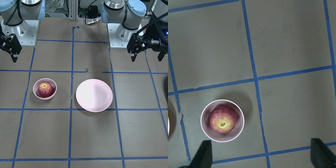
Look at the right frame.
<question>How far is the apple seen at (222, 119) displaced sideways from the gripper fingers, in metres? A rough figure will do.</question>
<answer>0.08 metres left to line up with the apple seen at (222, 119).</answer>
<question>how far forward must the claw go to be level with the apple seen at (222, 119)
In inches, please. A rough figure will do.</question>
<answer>11 inches in the pointing direction.</answer>
